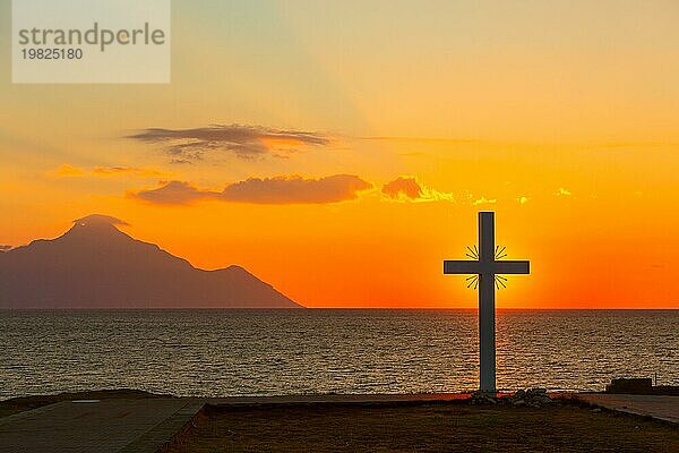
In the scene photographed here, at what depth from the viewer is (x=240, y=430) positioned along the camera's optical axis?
18.7 meters

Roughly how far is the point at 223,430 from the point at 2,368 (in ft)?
198

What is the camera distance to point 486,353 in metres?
24.5

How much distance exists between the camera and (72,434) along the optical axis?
1702cm

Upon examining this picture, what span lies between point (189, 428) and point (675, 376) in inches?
2135

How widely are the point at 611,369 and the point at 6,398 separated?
42157mm

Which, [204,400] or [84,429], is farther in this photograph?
[204,400]

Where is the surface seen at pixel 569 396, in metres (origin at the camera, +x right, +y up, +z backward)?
(5.59, -4.13, -23.72)

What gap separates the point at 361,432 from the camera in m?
18.3

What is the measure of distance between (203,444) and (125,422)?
113 inches

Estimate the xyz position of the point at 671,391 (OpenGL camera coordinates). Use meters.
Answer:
(9.07, -4.50, -26.70)

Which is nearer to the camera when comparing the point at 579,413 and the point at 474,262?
the point at 579,413

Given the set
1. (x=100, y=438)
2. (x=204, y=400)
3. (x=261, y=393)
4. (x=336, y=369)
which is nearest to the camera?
(x=100, y=438)

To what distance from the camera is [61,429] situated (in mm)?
17734

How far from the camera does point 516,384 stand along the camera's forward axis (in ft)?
187

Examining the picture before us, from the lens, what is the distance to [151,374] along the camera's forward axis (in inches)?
2800

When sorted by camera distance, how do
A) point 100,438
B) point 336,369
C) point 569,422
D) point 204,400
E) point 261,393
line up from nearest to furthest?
point 100,438 < point 569,422 < point 204,400 < point 261,393 < point 336,369

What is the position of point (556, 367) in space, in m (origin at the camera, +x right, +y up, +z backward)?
(16.02, -10.41, -72.25)

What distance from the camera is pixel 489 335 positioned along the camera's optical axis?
24.5 meters

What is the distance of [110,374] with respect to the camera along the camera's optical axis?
232ft

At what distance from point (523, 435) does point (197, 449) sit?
5.86 m

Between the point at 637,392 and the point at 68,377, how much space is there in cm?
4969

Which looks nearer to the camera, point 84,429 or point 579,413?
point 84,429
